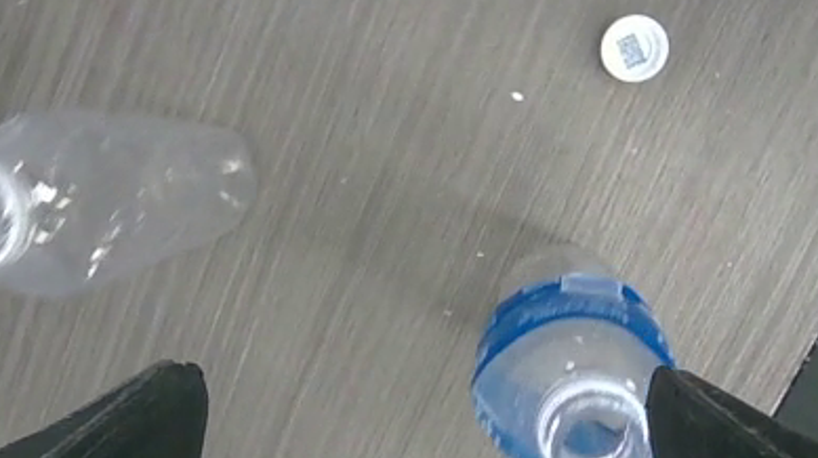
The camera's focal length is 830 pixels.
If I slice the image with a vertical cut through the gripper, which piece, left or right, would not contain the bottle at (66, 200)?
right

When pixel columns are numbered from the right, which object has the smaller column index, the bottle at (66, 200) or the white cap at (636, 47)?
the white cap

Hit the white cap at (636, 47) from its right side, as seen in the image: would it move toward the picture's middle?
yes

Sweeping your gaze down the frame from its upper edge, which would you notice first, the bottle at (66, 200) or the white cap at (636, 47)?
the white cap

